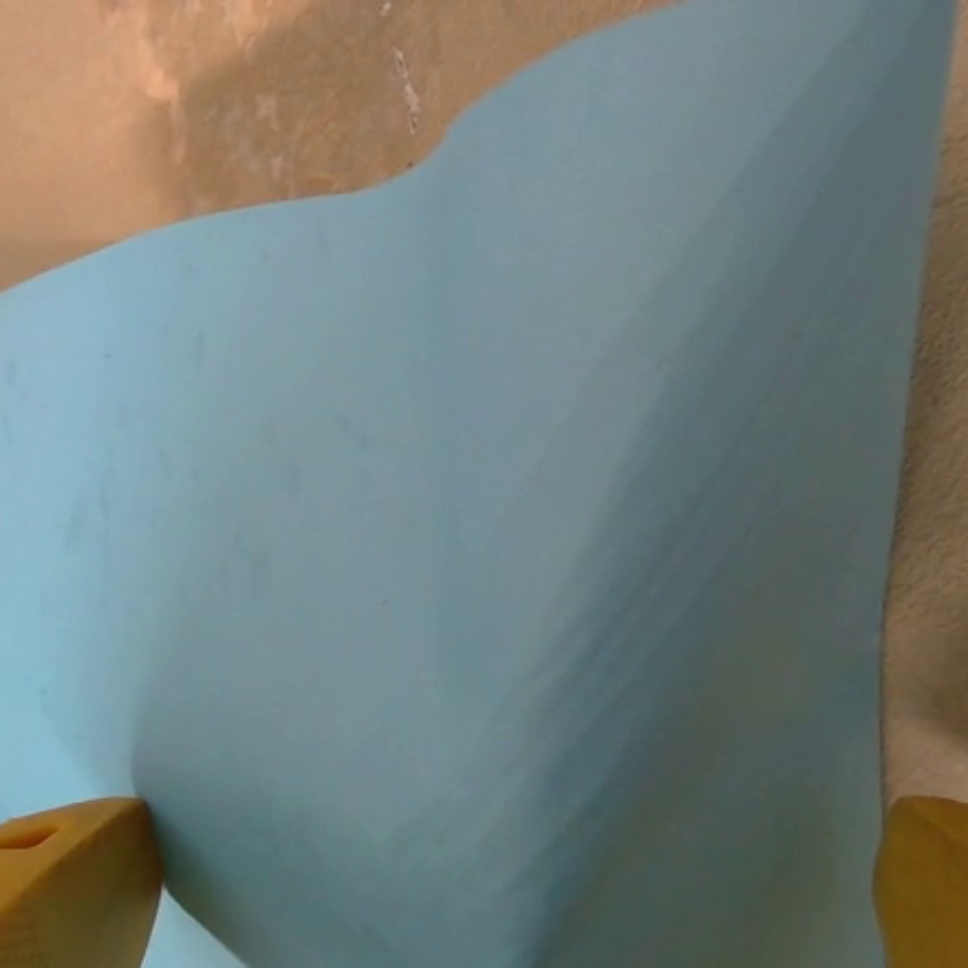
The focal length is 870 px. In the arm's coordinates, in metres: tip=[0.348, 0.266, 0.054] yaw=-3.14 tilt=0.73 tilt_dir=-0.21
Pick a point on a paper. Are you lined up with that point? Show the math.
Paper: at (351, 479)
Spot straight below the gripper: (517, 837)
Error right in the picture ≈ -0.015 m
Error up in the picture ≈ 0.038 m
Picture right, in the arm's axes = (cos(yaw), sin(yaw)) = (cos(-3.14), sin(-3.14)) = (-1.000, -0.002)
Picture up, in the arm's axes = (-sin(yaw), cos(yaw)) = (0.002, -1.000)
Move = error right * picture right + error up * picture up = -0.015 * (-1.000, -0.002) + 0.038 * (0.002, -1.000) = (0.015, -0.038) m
Goal = tip + move = (0.348, 0.266) + (0.015, -0.038) = (0.363, 0.228) m
Distance to move = sqrt(0.015^2 + (-0.038)^2) = 0.041 m
Lined up (within 0.02 m)? 0.041 >= 0.02, so no
